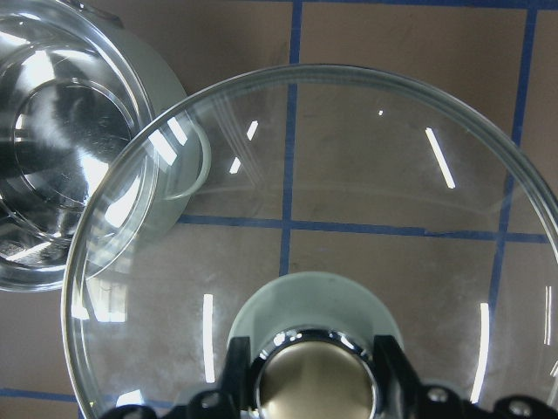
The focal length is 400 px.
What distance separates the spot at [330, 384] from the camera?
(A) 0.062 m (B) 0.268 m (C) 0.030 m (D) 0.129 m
(D)

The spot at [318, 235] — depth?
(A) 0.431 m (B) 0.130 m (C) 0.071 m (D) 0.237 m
(A)

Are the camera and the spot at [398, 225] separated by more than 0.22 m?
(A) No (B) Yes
(B)

